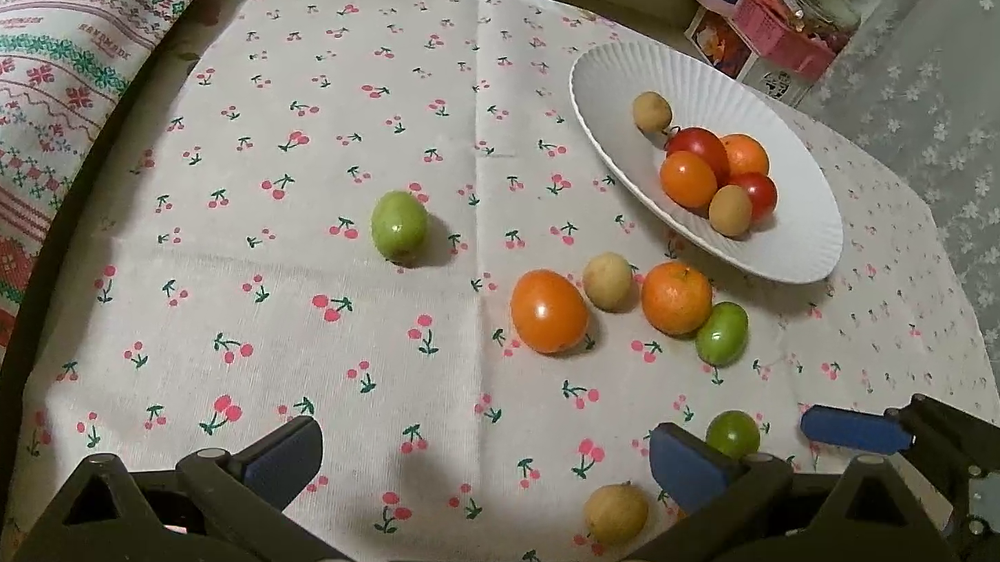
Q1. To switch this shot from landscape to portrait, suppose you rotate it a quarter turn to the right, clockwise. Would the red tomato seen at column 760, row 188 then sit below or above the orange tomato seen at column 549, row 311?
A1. below

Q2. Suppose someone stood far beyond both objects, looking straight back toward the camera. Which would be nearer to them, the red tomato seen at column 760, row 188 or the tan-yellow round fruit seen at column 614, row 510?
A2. the red tomato

